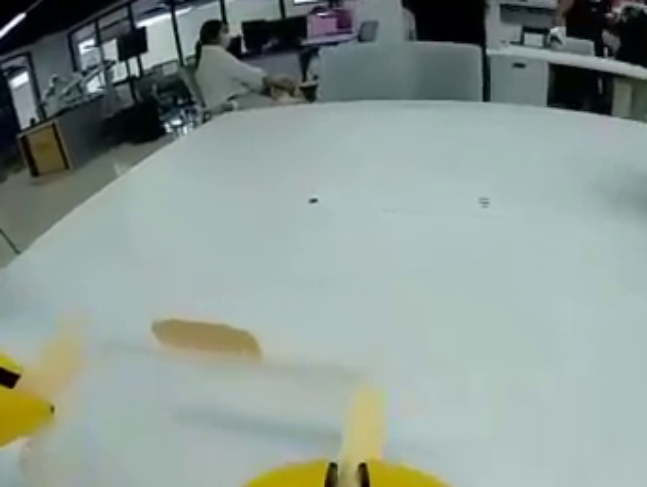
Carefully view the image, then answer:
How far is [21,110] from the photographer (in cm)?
410.5

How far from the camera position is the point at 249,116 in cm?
104.1

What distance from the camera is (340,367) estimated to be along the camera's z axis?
0.267 meters

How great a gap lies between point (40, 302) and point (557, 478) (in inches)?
20.97

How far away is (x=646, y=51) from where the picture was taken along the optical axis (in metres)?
2.162

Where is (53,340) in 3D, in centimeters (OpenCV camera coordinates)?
(-27.6, 9.4, 32.7)

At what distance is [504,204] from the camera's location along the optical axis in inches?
17.11

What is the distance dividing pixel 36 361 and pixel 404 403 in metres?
0.343

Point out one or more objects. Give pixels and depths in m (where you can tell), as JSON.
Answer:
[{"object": "container", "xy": [197, 418], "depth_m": 0.238}, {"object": "latch", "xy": [361, 427]}]

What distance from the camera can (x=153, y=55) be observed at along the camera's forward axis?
445.2 cm

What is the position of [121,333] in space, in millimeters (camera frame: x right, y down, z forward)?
(-188, 80, 327)

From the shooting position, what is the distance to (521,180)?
48.9 cm

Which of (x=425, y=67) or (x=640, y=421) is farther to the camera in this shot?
(x=425, y=67)

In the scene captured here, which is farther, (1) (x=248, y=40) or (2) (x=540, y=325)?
(1) (x=248, y=40)

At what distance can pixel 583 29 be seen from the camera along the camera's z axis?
2440 millimetres

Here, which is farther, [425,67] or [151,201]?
[425,67]

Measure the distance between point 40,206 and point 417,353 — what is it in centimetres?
354.5

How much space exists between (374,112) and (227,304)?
0.667 metres
